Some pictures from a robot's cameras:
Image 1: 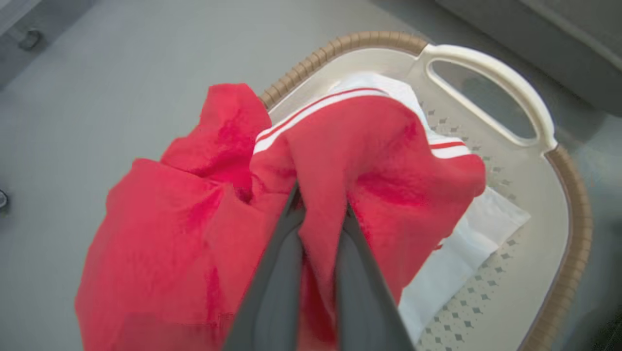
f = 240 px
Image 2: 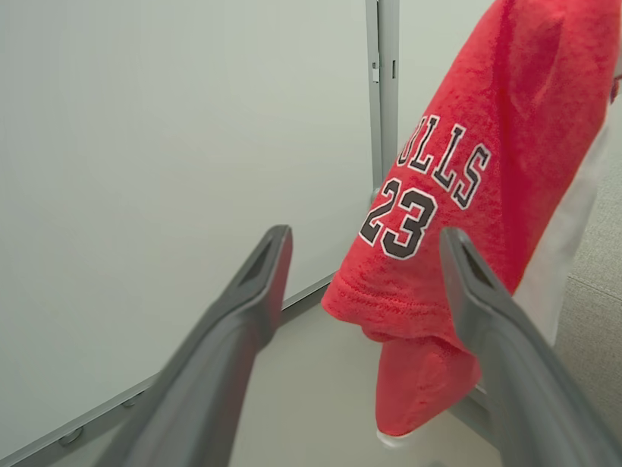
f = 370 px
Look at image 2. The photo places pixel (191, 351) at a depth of 2.8 inches.
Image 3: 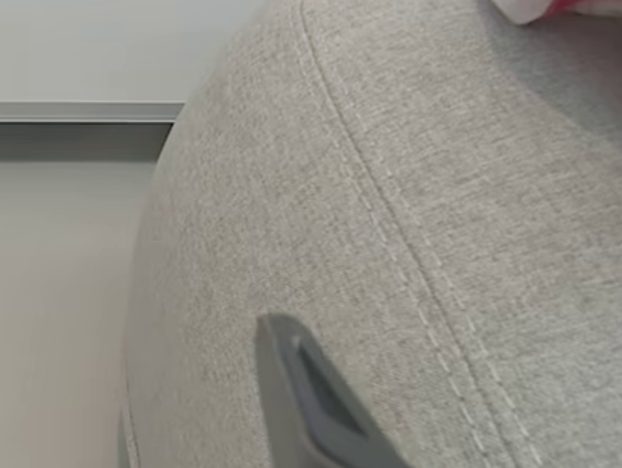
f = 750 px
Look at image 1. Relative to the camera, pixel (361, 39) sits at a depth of 7.1 inches.
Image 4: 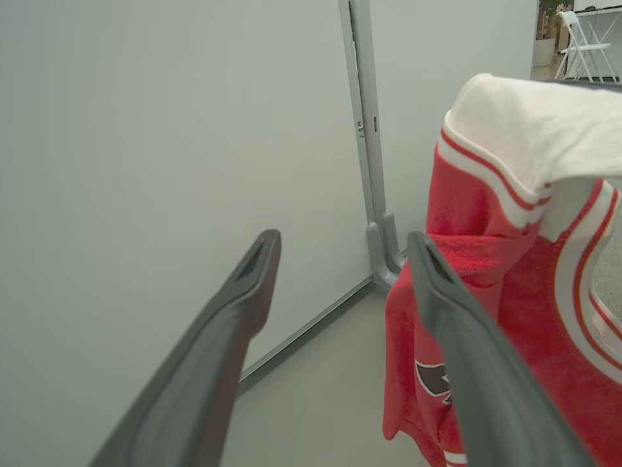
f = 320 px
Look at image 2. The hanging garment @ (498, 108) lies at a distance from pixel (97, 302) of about 23.2 inches.
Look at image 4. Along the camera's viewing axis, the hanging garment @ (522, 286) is 6.4 inches out.
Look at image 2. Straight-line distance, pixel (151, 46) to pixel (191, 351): 20.0 inches.
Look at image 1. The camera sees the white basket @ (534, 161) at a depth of 6.8 inches.
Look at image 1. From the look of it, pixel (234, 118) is 6.0 inches from the camera.
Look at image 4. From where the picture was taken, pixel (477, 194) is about 5.5 inches away.
